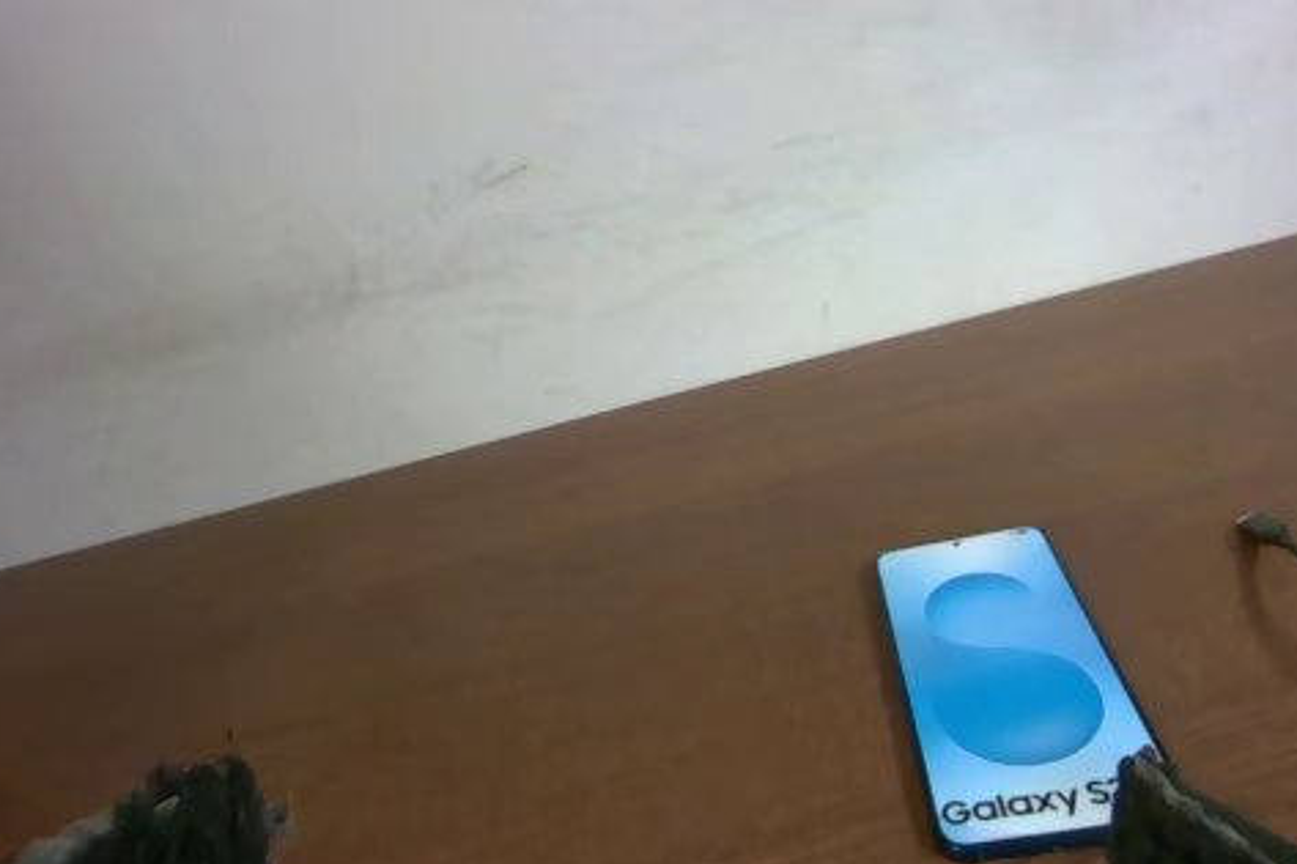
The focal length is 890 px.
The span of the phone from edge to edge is 7.5 cm.
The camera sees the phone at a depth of 30.6 cm.
